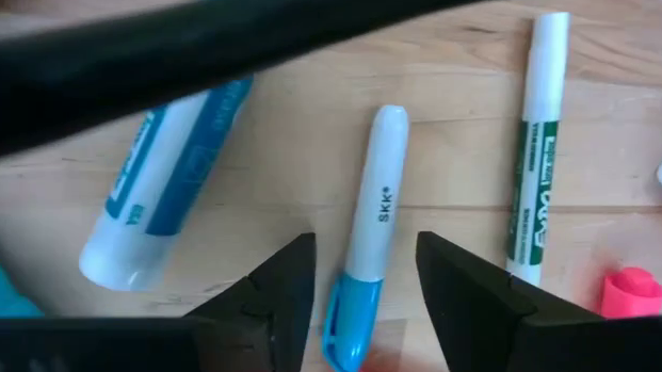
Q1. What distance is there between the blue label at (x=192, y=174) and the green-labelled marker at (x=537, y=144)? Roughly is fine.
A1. 9 centimeters

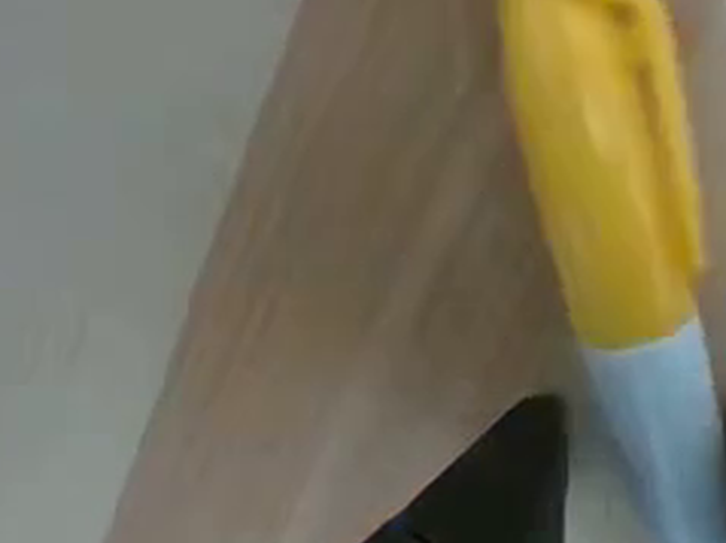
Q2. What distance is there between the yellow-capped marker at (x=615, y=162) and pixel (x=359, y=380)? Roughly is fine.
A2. 3 centimeters

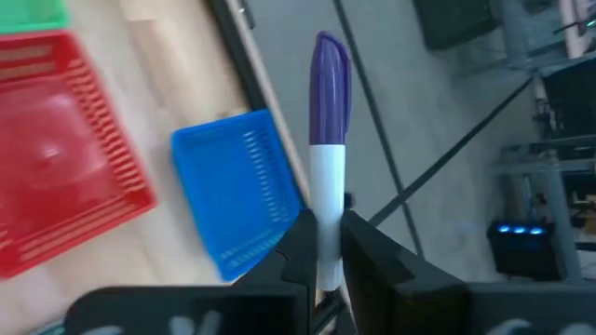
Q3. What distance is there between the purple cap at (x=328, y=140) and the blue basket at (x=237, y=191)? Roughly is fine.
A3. 28 centimeters

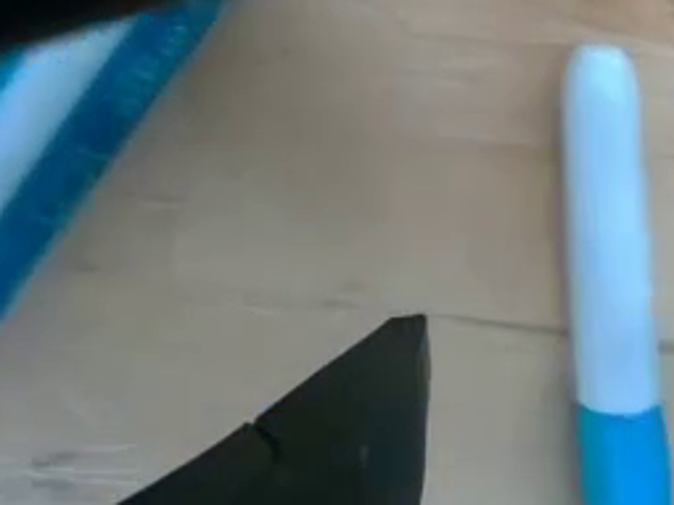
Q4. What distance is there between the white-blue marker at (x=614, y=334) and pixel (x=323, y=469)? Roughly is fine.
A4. 6 centimeters

